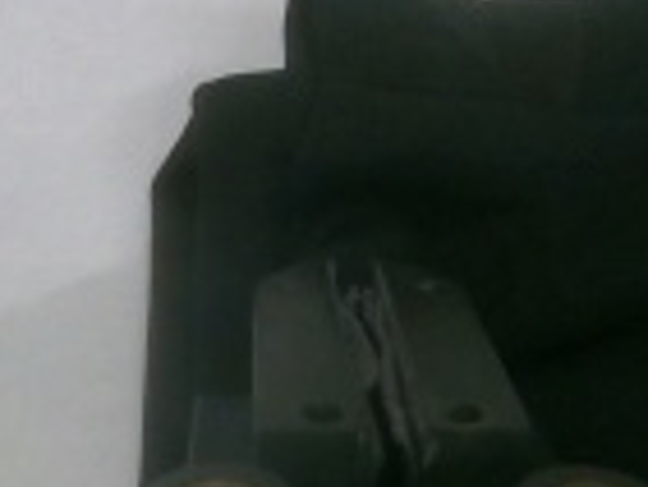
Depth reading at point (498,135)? 11.5 cm.
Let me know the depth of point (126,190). 11.4 cm.
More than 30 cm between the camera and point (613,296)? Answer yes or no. No.
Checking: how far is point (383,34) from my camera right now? 11.6 cm.
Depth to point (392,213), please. 10.7 cm.
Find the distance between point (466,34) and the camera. 12.1 cm.
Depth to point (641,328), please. 11.1 cm.
